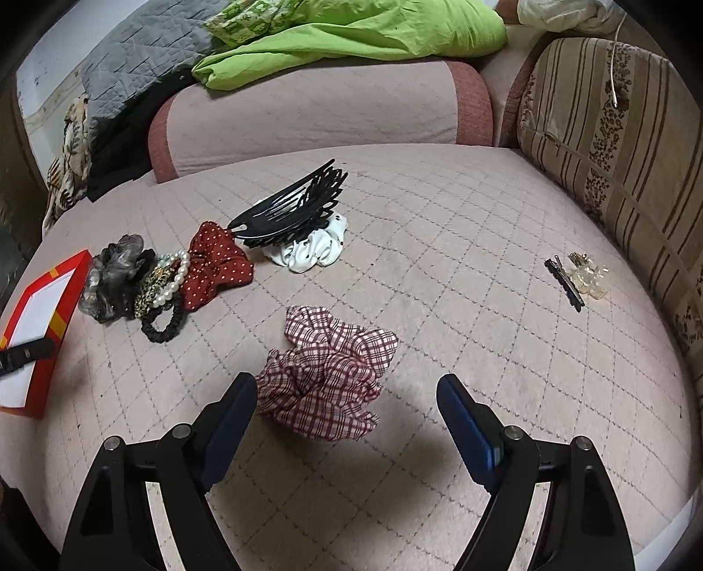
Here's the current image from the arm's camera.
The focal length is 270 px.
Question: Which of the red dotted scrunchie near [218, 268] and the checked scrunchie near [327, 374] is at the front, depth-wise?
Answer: The checked scrunchie.

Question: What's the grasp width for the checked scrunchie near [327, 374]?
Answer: About 6.8 centimeters.

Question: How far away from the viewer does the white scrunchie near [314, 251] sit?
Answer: About 23.0 centimeters.

